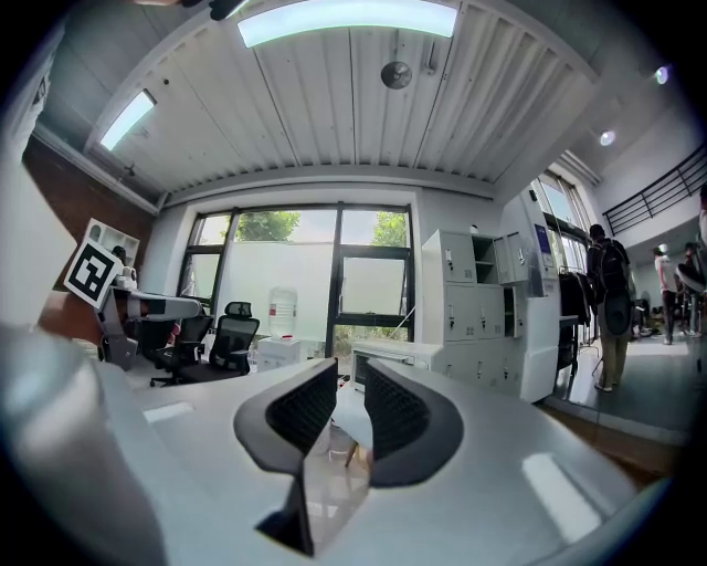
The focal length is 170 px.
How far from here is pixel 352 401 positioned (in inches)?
26.76

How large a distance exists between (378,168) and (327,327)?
1921 mm

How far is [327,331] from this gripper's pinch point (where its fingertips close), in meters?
1.756

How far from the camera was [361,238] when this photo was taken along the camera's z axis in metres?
2.067

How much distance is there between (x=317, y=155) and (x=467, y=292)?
206.7 centimetres

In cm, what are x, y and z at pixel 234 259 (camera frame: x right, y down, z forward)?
(-164.4, -27.0, 211.8)

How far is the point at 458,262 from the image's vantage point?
1.183 meters

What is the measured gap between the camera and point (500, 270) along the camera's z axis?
112.8cm

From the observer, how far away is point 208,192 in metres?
1.878

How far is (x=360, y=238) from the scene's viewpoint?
6.785 feet

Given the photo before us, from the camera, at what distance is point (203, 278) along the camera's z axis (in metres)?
2.110

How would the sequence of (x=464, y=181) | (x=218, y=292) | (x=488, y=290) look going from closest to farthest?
1. (x=488, y=290)
2. (x=464, y=181)
3. (x=218, y=292)

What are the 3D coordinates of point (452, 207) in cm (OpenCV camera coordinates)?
(124.3, -86.0, 176.0)

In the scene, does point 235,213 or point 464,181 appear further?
point 235,213

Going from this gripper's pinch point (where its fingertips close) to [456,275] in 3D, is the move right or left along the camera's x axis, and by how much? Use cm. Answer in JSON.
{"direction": "right", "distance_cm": 83.0}

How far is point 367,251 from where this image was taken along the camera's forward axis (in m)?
1.968

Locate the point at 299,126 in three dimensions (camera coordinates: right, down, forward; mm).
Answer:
(-496, -1509, 1293)

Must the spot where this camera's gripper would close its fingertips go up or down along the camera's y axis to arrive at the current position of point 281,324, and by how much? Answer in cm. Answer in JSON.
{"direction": "down", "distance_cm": 34.0}

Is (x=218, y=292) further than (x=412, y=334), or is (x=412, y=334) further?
(x=218, y=292)

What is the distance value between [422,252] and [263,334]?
2.070m

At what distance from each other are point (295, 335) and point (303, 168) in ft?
6.628

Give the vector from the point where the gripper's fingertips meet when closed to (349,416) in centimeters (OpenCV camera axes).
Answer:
(0.6, 53.6, 49.0)

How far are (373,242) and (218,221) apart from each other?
99.97 inches

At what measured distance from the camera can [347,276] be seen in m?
2.053

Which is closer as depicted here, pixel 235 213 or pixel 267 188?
pixel 267 188

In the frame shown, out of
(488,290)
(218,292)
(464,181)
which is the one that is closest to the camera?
(488,290)

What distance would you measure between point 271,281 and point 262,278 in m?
0.144
